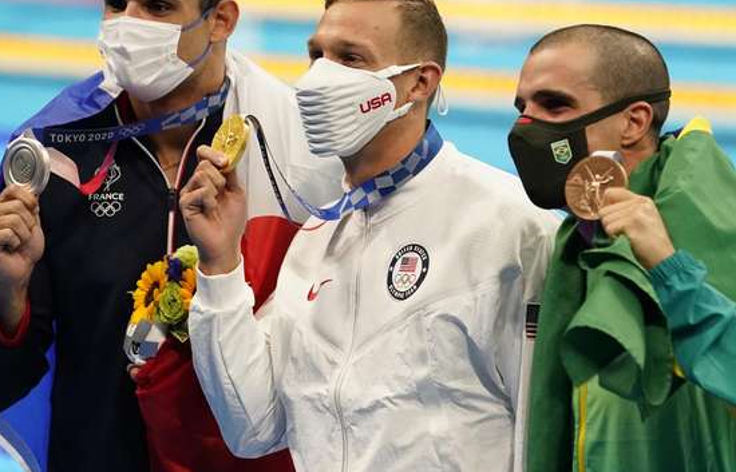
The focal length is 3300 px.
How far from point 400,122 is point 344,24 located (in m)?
0.18

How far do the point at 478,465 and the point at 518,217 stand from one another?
1.29 feet

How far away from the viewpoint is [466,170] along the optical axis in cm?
513

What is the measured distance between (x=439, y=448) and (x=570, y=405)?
0.92 feet

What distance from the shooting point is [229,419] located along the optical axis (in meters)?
5.07

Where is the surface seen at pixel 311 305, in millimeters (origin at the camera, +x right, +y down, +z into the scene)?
(-89, 109, 5154)

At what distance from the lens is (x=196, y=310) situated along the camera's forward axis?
505 cm

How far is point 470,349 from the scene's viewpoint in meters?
4.84

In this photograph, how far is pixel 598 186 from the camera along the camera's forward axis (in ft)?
14.5

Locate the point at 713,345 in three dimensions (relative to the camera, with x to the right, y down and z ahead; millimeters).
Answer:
(427, 135, 4071)

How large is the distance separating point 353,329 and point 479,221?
263 mm

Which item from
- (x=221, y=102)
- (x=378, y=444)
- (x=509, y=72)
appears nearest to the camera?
(x=378, y=444)

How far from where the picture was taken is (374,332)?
498 cm

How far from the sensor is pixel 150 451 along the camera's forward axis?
5.54m

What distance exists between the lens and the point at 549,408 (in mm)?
4566

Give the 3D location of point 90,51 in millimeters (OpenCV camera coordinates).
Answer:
(-1913, -1272, 22761)

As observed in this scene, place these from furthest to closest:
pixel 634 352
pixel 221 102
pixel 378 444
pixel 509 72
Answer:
1. pixel 509 72
2. pixel 221 102
3. pixel 378 444
4. pixel 634 352

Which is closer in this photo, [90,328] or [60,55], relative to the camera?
[90,328]

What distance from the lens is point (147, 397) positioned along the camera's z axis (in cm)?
527

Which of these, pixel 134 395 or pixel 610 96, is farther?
pixel 134 395

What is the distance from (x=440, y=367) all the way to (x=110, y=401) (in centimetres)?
92

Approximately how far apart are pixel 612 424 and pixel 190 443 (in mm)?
1092
